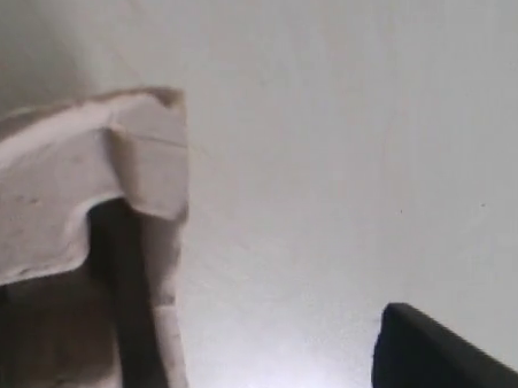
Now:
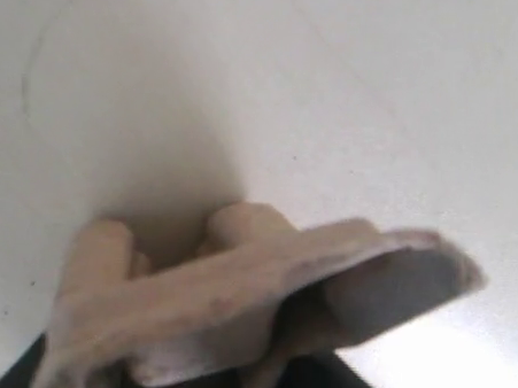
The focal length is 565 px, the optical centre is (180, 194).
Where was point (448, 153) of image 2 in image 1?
[229, 148]
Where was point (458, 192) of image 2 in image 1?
[242, 183]
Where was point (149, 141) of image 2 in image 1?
out of view
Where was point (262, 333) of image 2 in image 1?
on the gripper
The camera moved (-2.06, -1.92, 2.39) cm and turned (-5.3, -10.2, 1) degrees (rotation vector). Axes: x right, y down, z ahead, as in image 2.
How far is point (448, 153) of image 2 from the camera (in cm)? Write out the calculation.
In image 1: (229, 148)
Lens distortion: small
With the camera's turn undone = (229, 148) rotated by (5.3, 10.2, -1) degrees = (333, 91)
Disparity in x = 333 − 448 = -115 px
Pixels from centre = 333 − 180 = 153 px
Depth = (focal length × move right − pixels from centre × move ahead) ÷ disparity = (565 × (-2.06) − 153 × 2.39) ÷ (-115) = (-1163.9 − 365.67) ÷ (-115) = -1529.57 ÷ (-115) = 13.3 cm
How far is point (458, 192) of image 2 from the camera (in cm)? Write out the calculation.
In image 1: (242, 183)
Lens distortion: small
With the camera's turn undone = (242, 183) rotated by (5.3, 10.2, -1) degrees = (347, 127)
Disparity in x = 347 − 458 = -111 px
Pixels from centre = 347 − 180 = 167 px
Depth = (focal length × move right − pixels from centre × move ahead) ÷ disparity = (565 × (-2.06) − 167 × 2.39) ÷ (-111) = (-1163.9 − 399.13) ÷ (-111) = -1563.03 ÷ (-111) = 14.1 cm
